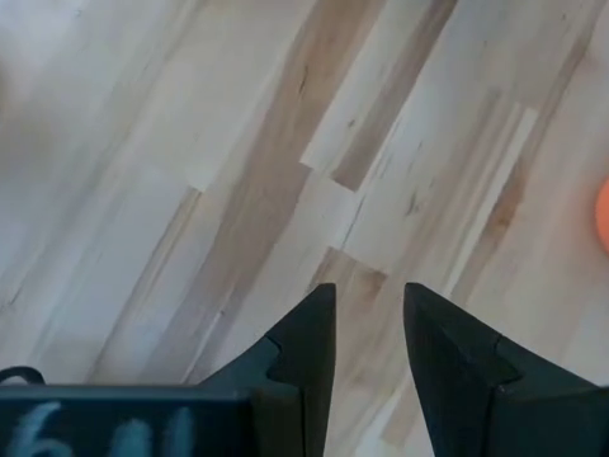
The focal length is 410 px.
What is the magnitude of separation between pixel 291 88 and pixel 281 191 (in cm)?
7.1

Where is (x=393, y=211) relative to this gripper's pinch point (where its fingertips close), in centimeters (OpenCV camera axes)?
(4.2, -3.2, 16.6)

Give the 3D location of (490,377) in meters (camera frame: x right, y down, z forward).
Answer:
(0.028, 0.022, 0.059)

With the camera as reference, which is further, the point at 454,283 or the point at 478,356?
the point at 454,283

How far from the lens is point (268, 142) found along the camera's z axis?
0.917 ft

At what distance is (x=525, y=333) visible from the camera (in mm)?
267

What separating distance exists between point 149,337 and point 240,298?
63 millimetres

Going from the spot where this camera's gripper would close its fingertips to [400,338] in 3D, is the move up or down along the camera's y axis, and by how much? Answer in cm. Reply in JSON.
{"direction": "down", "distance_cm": 5.3}

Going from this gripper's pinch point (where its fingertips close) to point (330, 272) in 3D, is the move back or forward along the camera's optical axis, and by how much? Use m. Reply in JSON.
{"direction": "forward", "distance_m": 0.164}

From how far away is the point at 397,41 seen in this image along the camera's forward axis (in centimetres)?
28.3

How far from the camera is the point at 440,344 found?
0.077 m

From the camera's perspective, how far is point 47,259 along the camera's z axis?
277mm

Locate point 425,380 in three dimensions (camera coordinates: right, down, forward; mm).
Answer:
(27, 33, 88)

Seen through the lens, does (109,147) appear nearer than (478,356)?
No

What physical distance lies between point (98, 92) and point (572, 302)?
0.352 metres

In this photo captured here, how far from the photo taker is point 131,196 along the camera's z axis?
27.9cm

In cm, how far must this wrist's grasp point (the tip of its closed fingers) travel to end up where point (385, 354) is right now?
17.5

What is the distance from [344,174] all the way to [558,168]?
5.96 inches

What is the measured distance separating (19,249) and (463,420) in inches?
11.72

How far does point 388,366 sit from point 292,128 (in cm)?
17.1

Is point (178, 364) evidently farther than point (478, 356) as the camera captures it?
Yes

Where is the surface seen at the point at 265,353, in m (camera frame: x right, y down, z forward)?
(-0.006, 0.021, 0.068)

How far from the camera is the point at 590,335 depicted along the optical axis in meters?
0.265

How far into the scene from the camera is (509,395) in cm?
5.4

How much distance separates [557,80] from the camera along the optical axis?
0.279 meters
